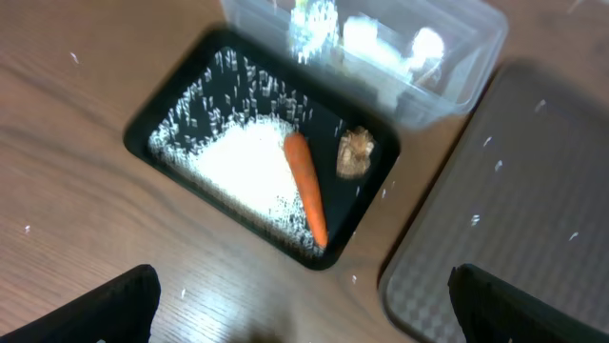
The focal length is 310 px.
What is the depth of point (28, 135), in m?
0.364
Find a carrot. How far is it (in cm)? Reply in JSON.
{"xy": [297, 151], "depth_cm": 36.0}
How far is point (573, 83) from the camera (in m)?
0.435
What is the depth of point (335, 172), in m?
0.385
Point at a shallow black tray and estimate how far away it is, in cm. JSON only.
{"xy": [345, 206], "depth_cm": 37.7}
